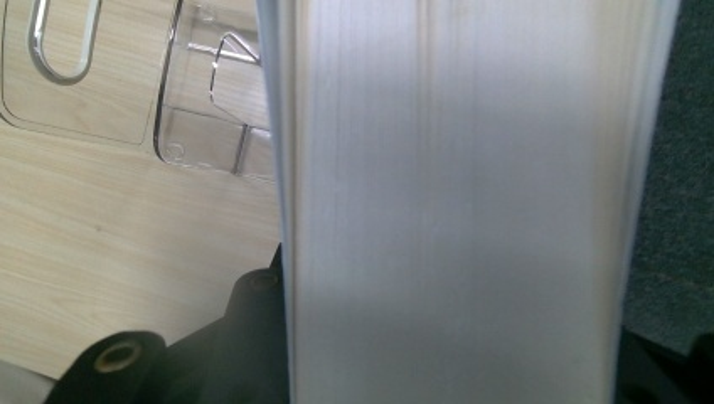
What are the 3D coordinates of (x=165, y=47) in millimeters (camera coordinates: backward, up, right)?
(-330, 139, -173)

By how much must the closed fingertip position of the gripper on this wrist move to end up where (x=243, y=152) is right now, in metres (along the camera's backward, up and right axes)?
(-0.213, 0.050, -0.109)

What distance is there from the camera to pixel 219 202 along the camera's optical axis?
0.329 meters

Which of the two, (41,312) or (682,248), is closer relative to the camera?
(41,312)

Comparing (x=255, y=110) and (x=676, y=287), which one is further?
(x=676, y=287)

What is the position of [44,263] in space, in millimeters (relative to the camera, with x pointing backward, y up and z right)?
(-345, -59, -296)

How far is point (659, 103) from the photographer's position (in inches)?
36.23

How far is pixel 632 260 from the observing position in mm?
931

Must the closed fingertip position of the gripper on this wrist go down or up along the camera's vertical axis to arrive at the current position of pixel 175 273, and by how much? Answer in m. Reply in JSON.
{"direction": "down", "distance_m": 0.059}

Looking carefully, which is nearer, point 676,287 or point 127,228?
point 127,228

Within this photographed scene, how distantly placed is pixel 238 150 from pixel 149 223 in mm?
108

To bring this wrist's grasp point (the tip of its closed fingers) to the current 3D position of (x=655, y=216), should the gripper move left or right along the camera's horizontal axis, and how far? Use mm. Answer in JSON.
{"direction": "right", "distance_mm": 755}

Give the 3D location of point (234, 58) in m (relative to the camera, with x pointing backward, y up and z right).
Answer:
(-0.324, 0.128, -0.108)

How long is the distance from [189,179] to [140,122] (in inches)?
2.77

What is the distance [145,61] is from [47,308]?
25.1 cm

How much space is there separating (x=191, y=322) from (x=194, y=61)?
237mm

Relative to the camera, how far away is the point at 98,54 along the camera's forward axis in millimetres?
335

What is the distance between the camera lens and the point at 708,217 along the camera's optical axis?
918mm

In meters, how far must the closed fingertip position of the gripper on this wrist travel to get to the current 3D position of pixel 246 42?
0.278

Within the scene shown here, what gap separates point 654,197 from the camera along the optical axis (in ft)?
3.039

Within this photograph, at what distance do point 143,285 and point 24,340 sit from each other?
13.3cm

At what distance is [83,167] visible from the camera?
33.9cm

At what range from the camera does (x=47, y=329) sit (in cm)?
34.5

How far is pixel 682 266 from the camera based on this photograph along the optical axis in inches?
36.38

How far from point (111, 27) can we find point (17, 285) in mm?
260
